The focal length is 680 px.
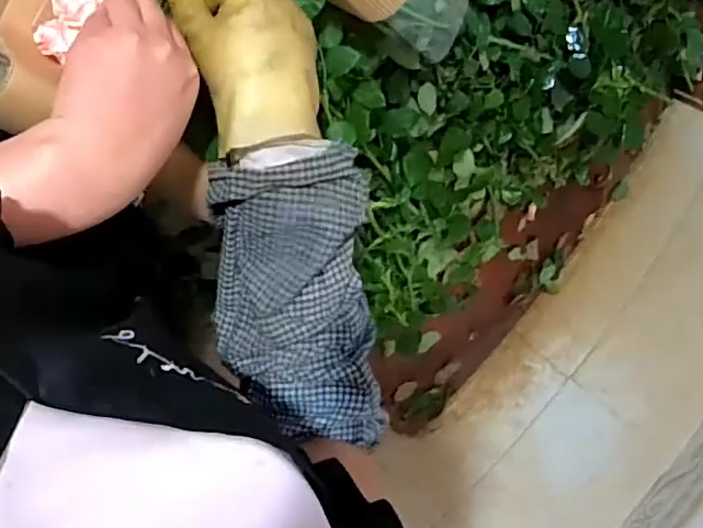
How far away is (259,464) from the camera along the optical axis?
0.866 feet

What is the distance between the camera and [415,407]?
1.202 meters

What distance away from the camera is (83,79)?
0.307 meters

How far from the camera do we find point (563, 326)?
4.159ft

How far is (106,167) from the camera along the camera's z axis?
0.996 feet

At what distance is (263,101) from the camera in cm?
37.3

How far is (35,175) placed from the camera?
0.291 meters

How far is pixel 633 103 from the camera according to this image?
2.888 ft

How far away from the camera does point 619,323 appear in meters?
1.222

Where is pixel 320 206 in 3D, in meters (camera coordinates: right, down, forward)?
(-0.018, -0.033, 0.394)
